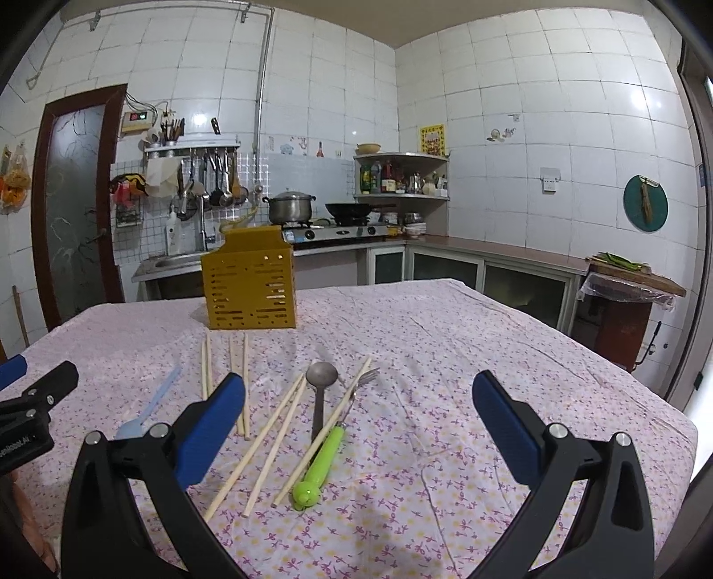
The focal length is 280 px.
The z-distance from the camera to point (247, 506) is 134 mm.
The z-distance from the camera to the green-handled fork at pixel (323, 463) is 171 mm.
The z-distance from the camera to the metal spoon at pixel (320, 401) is 256 mm.
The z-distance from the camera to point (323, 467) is 167 mm.
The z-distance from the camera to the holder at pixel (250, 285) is 409 mm.
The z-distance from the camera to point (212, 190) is 1326 mm.
